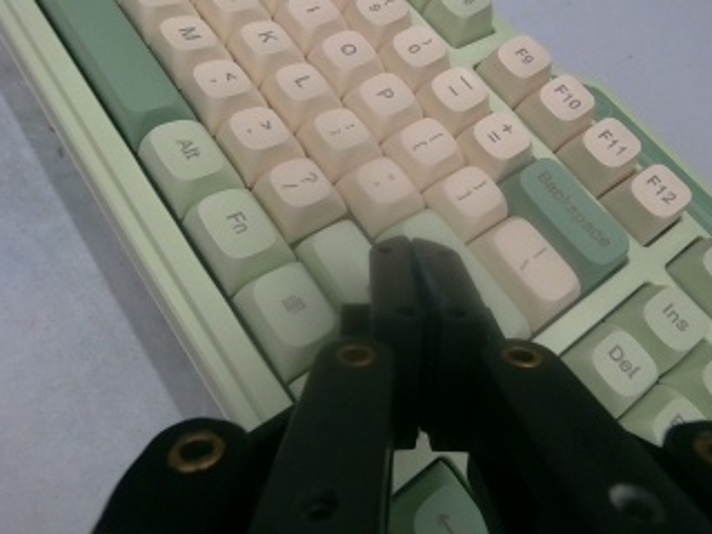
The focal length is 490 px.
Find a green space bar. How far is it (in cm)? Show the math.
Position in the image: (141, 96)
Opposite edges: (88, 77), (142, 42)
Size in the image = sqrt((142 - 88)**2 + (77 - 42)**2) = 64 px
Physical size ~ 1.7 cm
Depth = focal length * physical size / size in the image = 490 * 1.7 / 64 = 13.0 cm
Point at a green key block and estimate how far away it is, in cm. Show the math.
Position in the image: (550, 199)
Opposite edges: (521, 172), (613, 269)
Size in the image = sqrt((613 - 521)**2 + (269 - 172)**2) = 134 px
Physical size ~ 3.4 cm
Depth = focal length * physical size / size in the image = 490 * 3.4 / 134 = 12.4 cm
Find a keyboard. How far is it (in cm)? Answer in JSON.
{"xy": [290, 130], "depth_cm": 13.0}
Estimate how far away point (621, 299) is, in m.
0.126
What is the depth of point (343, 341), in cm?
7.4
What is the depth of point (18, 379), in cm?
11.0
